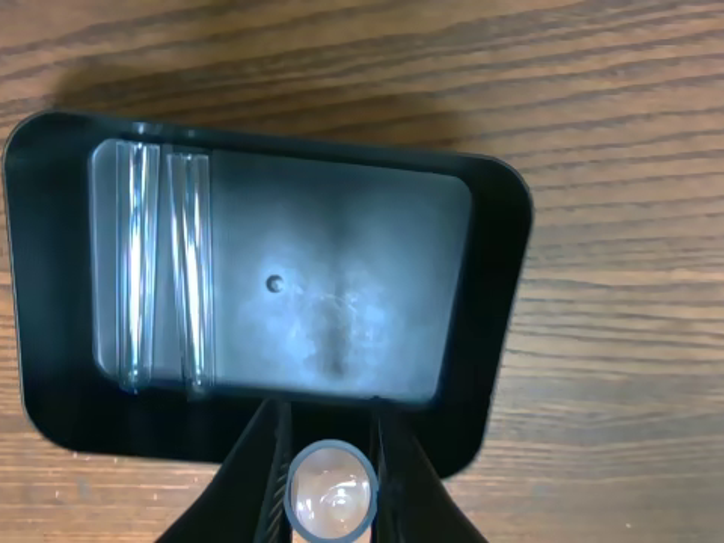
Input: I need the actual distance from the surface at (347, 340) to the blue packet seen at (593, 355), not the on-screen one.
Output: This photo doesn't show any blue packet.
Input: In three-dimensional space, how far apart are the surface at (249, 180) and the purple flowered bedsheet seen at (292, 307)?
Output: I don't see a purple flowered bedsheet.
